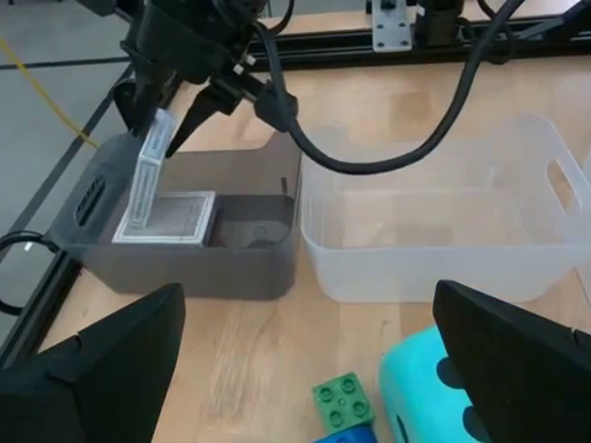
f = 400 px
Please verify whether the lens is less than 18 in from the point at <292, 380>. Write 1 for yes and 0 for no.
1

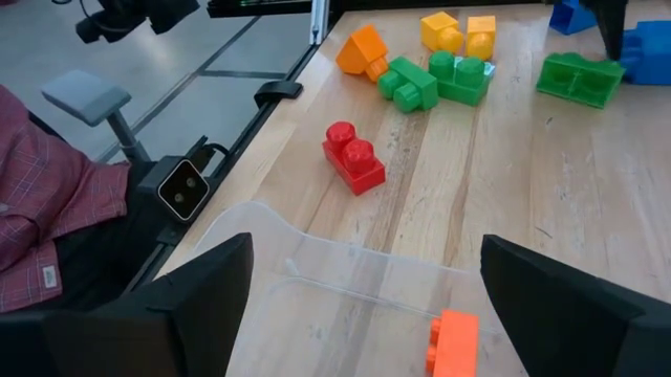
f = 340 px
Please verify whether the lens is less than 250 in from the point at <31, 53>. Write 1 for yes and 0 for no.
1

